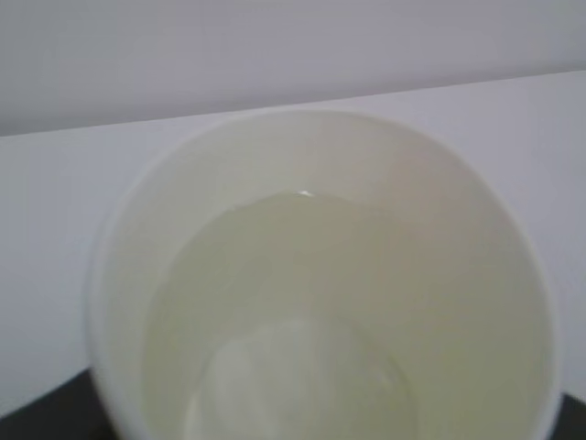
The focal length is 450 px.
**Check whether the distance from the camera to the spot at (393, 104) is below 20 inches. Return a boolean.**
true

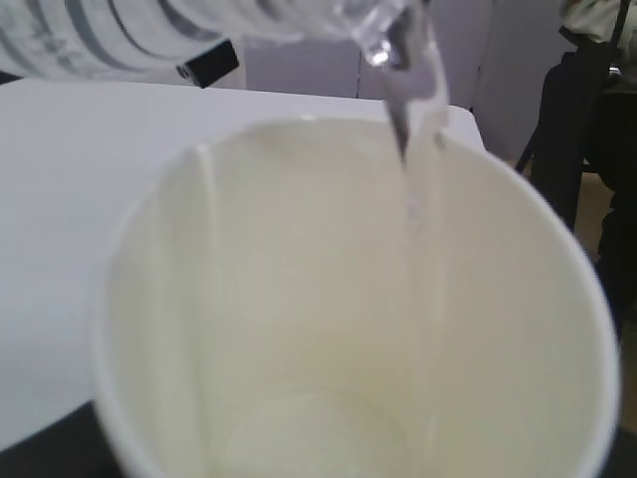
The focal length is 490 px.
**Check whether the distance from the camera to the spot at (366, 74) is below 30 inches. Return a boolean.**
false

